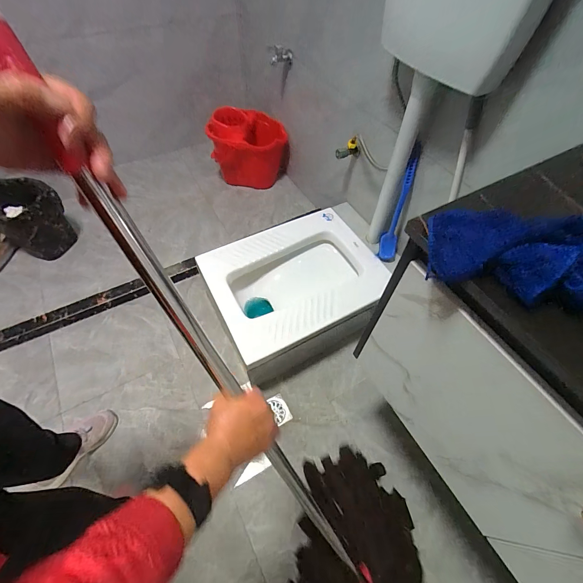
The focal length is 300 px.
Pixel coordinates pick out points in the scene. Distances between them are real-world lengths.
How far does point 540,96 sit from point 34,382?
5.351 ft

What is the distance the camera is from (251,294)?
46.65 inches

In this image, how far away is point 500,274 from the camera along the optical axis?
31.0 cm

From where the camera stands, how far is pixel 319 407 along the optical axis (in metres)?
1.045

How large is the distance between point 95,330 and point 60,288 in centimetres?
28.0

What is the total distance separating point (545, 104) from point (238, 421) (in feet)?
2.656

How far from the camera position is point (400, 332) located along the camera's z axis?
508mm

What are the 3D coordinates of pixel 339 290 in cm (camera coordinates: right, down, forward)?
(18.3, -0.4, 114.3)

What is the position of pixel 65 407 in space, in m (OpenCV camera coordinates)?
(-0.759, 0.391, 1.012)

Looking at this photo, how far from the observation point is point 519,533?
45.0cm

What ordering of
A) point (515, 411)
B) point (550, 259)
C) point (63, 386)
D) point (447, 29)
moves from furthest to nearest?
point (63, 386)
point (447, 29)
point (515, 411)
point (550, 259)

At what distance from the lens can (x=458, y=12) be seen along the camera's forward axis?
0.775 metres

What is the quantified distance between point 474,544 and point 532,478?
66.2 cm

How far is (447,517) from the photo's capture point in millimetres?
859

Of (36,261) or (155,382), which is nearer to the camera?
(155,382)

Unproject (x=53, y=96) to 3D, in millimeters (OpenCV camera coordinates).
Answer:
(-191, -156, 243)

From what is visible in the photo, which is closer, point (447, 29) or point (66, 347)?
point (447, 29)

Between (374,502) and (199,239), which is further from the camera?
(199,239)

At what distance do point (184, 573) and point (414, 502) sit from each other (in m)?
0.665

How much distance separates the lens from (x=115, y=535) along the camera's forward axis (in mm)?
244

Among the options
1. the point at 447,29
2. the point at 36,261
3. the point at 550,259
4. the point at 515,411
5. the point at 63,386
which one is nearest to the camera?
the point at 550,259

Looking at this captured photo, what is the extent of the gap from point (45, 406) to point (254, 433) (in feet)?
3.365

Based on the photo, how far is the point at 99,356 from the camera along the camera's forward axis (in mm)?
1112
